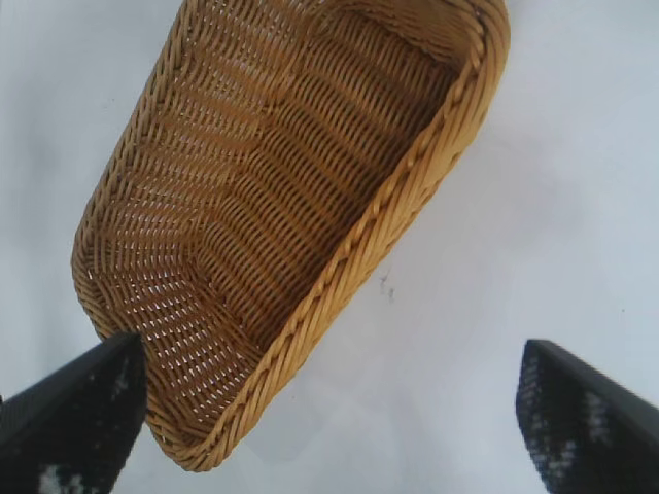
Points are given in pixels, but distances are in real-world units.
<question>Any idea how far pixel (483, 294) is from pixel (288, 107)?</question>
<answer>175 mm.</answer>
<question>dist pixel (167, 250) to pixel (461, 216)?</question>
<answer>207 mm.</answer>
<question>I want to know how far pixel (598, 193) is from the camera.</question>
<answer>251 mm.</answer>
